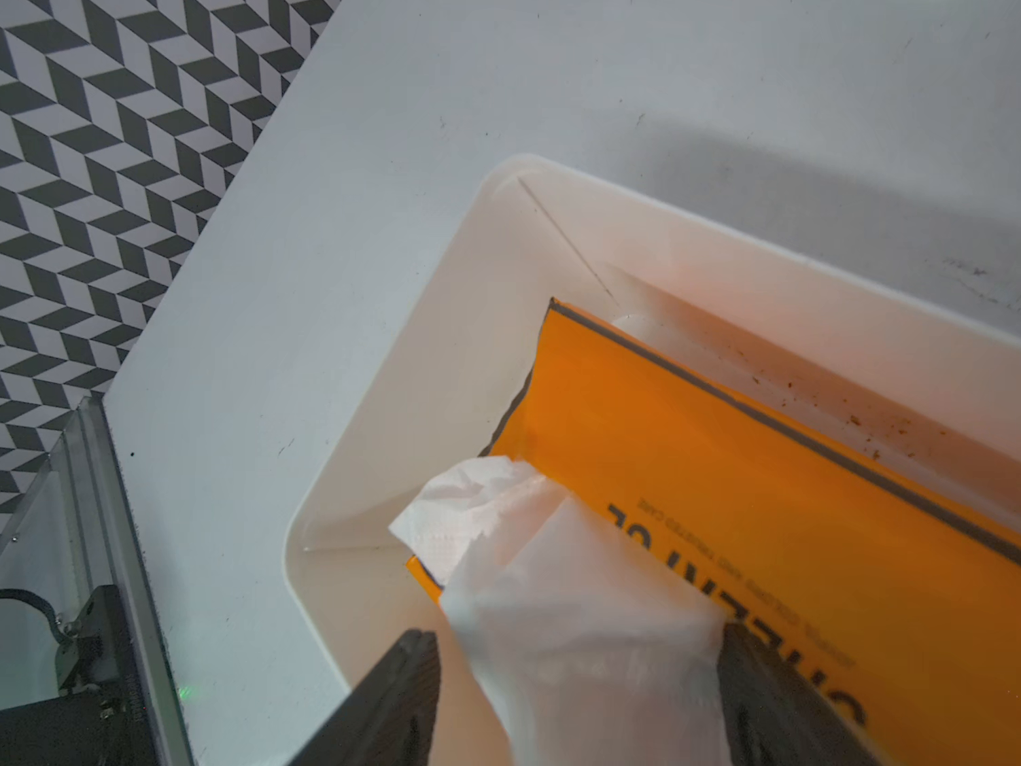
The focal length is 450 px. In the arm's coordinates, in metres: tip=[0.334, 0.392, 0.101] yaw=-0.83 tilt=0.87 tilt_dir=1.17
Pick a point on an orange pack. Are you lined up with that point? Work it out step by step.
Orange pack: pixel (781, 485)
Spot straight below the gripper: (548, 640)
Gap right in the image ≈ 0.047 m
Gap up in the image ≈ 0.029 m
Image right, in the arm's axes = (cos(yaw), sin(yaw)) = (cos(-0.83), sin(-0.83)) = (0.675, -0.738)
Image up, in the arm's axes = (-sin(yaw), cos(yaw)) = (0.738, 0.675)
Move = gap right · image right + gap up · image up = 0.047 · (0.675, -0.738) + 0.029 · (0.738, 0.675) = (0.053, -0.015) m
Target = tip + move = (0.334, 0.392) + (0.053, -0.015) = (0.387, 0.377) m
Length of the move = √(0.053² + (-0.015)²) = 0.055 m
Lined up (within 0.02 m)? 0.055 ≥ 0.02, so no
